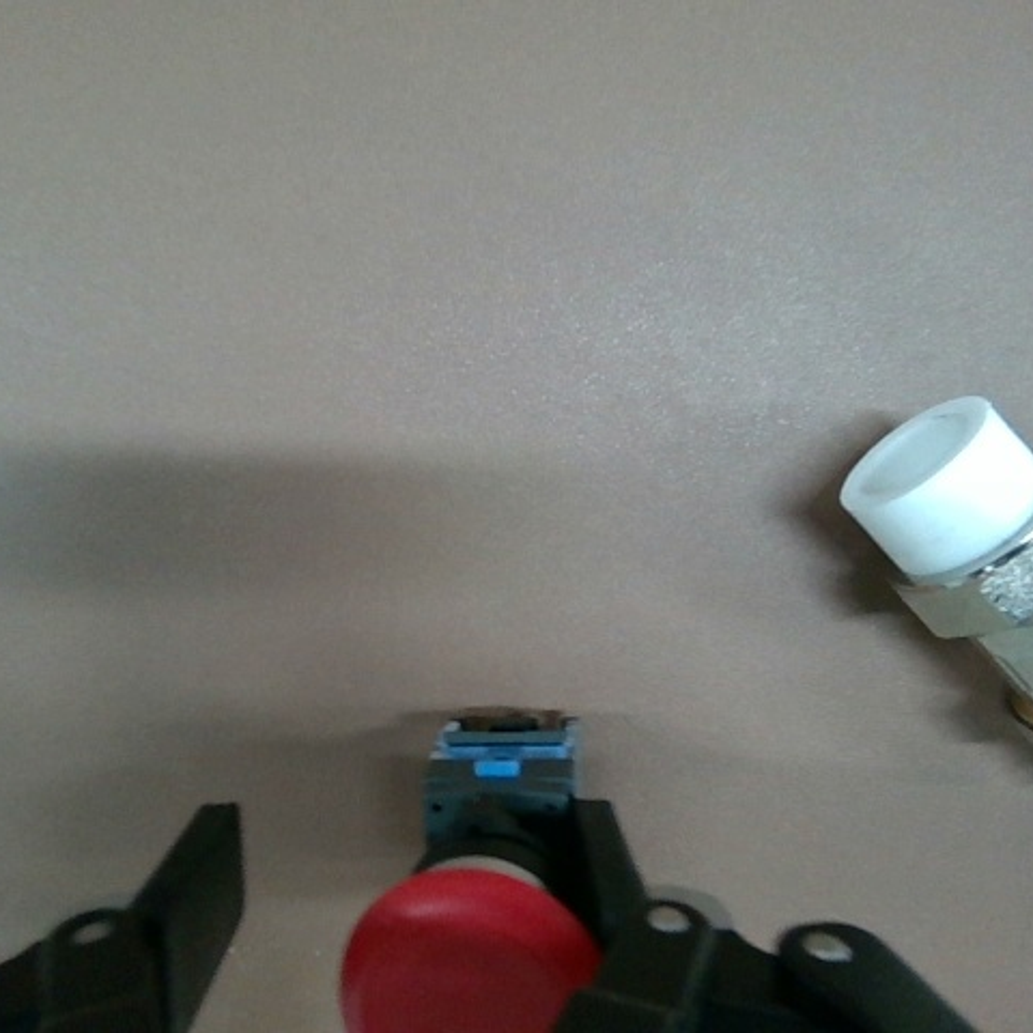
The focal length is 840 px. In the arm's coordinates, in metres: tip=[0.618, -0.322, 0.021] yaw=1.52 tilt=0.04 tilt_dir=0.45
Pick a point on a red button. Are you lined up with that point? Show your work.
Red button: at (474, 960)
Going straight down, the gripper lands at: (408, 841)
Gap right in the picture ≈ 0.012 m
Gap up in the picture ≈ -0.001 m
Picture right, in the arm's axes = (cos(yaw), sin(yaw)) = (cos(1.52), sin(1.52)) = (0.051, 0.999)
Picture up, in the arm's axes = (-sin(yaw), cos(yaw)) = (-0.999, 0.051)
Move = gap right × picture right + gap up × picture up = 0.012 × (0.051, 0.999) + (-0.001) × (-0.999, 0.051) = (0.002, 0.012) m
New position = tip + move = (0.618, -0.322) + (0.002, 0.012) = (0.620, -0.310) m
Distance to move = √(0.002² + 0.012²) = 0.012 m
Lined up (within 0.02 m)? 0.012 < 0.02, so yes
